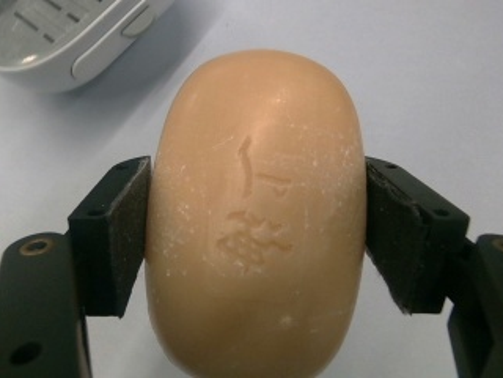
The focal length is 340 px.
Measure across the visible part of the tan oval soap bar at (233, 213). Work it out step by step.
Actual size ≈ 5.7 cm
Edges: (148, 210), (363, 218)
Size in pixels = √((363 - 148)² + (218 - 210)²) = 215 px
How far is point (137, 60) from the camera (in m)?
0.21
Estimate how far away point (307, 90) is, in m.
0.09
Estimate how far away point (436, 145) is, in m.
0.20
